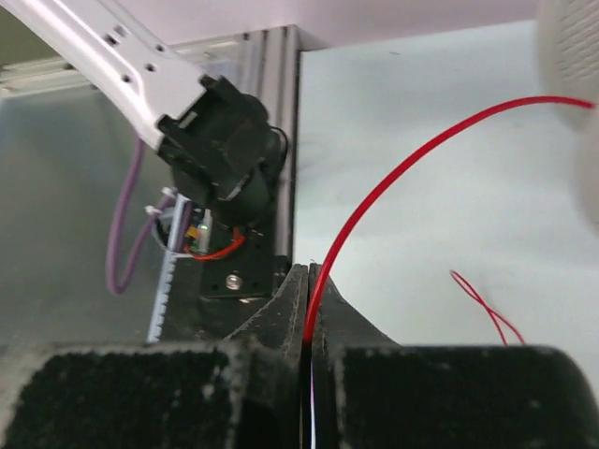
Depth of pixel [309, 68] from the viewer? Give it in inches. About 20.8 inches
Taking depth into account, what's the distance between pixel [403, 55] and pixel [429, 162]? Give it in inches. About 6.8 inches
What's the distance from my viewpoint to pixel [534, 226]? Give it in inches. About 14.1 inches
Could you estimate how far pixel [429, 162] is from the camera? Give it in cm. About 41.6 centimetres
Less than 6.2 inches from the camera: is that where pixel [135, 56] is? No
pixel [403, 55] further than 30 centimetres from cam Yes
